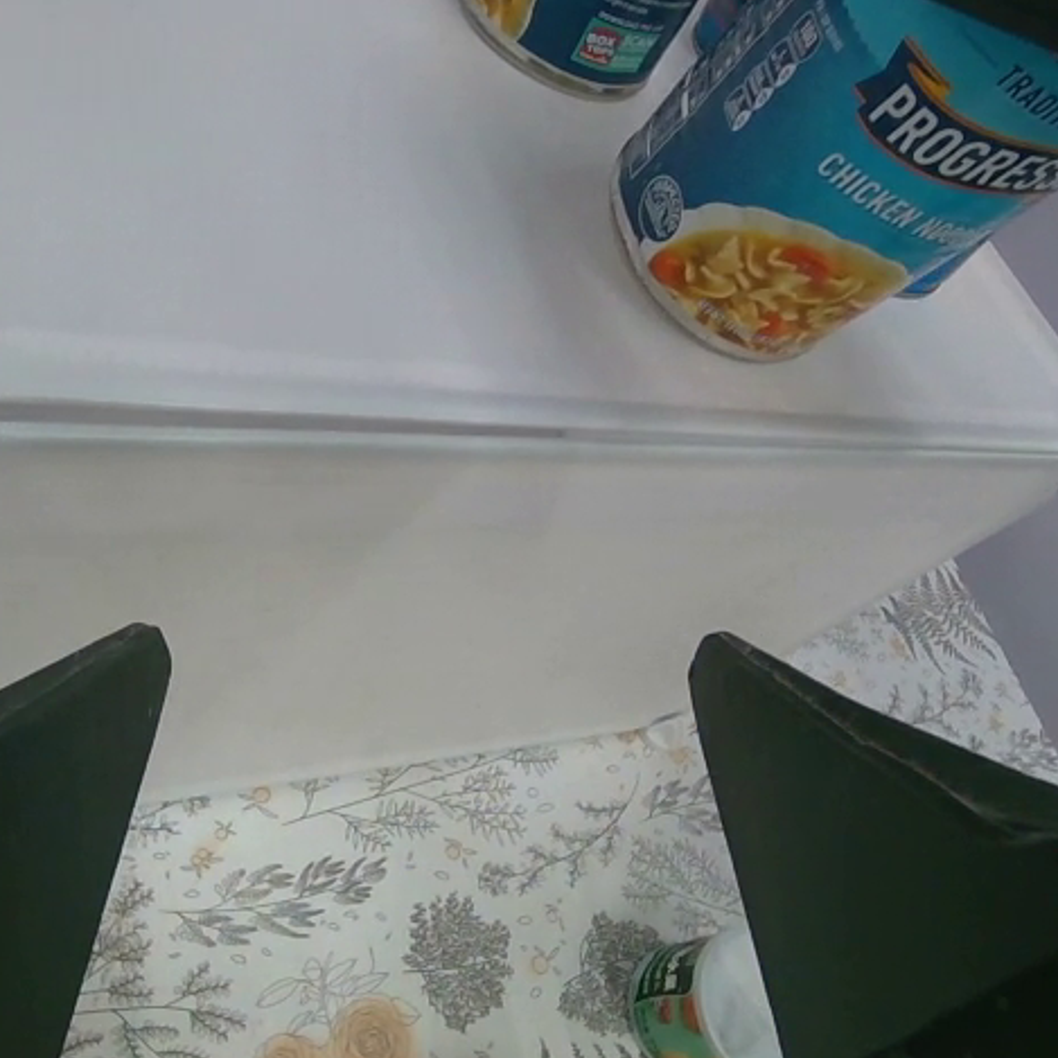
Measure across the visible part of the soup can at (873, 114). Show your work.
True size ≈ 10.1 cm
Edges: (639, 271), (1001, 30)
Size in pixels = √((1001 − 639)² + (271 − 30)²) = 435 px
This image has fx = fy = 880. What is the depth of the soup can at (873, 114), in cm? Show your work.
Distance from the camera = focal length × true size / size in pixels = 880 × 10.1 / 435 = 20.4 cm
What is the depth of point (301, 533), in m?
0.222
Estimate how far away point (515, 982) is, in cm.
44.9
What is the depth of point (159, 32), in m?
0.237
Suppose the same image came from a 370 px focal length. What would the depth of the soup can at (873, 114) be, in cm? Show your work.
Distance from the camera = focal length × true size / size in pixels = 370 × 10.1 / 435 = 8.6 cm
